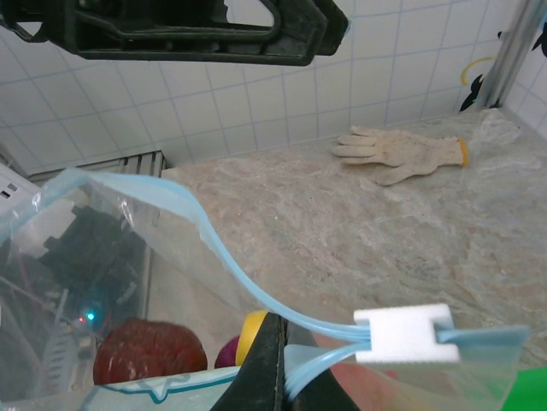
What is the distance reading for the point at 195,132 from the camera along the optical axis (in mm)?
687

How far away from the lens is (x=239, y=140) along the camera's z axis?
721 millimetres

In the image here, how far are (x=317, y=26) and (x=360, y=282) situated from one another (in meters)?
0.413

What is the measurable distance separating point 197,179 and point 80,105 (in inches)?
9.71

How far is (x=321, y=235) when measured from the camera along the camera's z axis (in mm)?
526

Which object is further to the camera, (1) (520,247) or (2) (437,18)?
(2) (437,18)

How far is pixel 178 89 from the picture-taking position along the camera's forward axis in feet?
2.013

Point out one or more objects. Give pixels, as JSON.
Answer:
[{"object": "zipper", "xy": [137, 184]}]

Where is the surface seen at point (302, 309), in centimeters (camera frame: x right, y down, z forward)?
(3.5, 13.8, 44.8)

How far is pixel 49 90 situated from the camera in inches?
22.51

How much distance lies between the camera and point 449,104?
0.747m

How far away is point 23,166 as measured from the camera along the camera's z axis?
2.222 ft

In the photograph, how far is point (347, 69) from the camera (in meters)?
0.643

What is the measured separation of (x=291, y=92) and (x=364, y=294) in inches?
16.11

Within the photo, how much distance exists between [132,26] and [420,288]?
451 millimetres

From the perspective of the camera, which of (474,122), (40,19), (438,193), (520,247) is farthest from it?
(474,122)

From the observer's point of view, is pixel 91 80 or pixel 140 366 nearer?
pixel 140 366

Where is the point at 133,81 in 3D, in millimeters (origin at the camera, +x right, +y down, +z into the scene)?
(-253, -219, 587)
